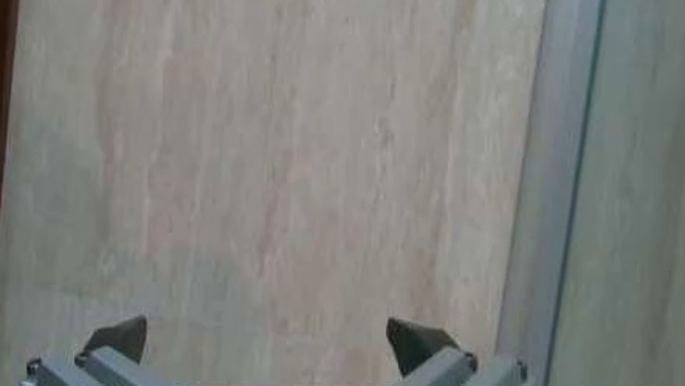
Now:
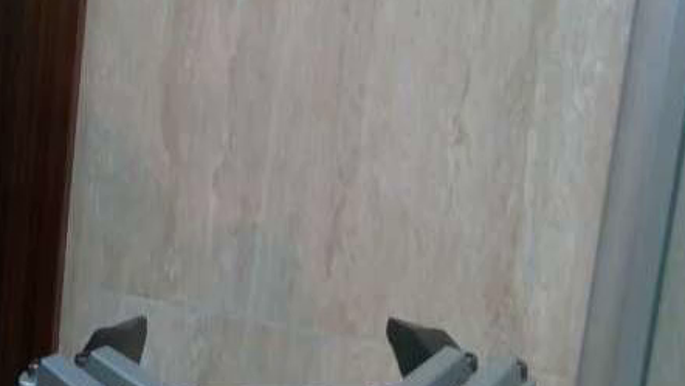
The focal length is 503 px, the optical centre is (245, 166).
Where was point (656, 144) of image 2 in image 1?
[559, 148]
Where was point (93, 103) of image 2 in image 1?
[26, 100]
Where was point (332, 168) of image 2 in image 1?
[265, 168]
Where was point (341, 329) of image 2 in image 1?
[274, 325]
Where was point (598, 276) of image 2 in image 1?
[511, 271]
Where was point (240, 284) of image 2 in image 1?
[175, 282]
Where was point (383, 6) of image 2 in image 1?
[314, 13]
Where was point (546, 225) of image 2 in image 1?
[465, 223]
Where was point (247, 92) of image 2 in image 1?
[182, 92]
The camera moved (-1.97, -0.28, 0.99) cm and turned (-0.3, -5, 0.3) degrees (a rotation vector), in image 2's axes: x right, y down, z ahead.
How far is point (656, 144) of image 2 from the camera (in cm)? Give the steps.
Same point in image 1: (559, 148)
Lens distortion: small
Without the rotation = (559, 148) rotated by (0.3, 5, -0.3) degrees = (624, 142)
Disparity in x = 624 − 656 = -32 px
Pixels from centre = 624 − 245 = 379 px
Depth = (focal length × move right − pixels from centre × move ahead) ÷ disparity = (503 × (-1.97) − 379 × 0.99) ÷ (-32) = (-990.91 − 375.21) ÷ (-32) = -1366.12 ÷ (-32) = 42.7 cm
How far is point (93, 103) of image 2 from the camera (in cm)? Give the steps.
Same point in image 1: (26, 100)
Lens distortion: small, but non-square pixels can throw off triangulation
Depth by eye ≈ 46.9 cm
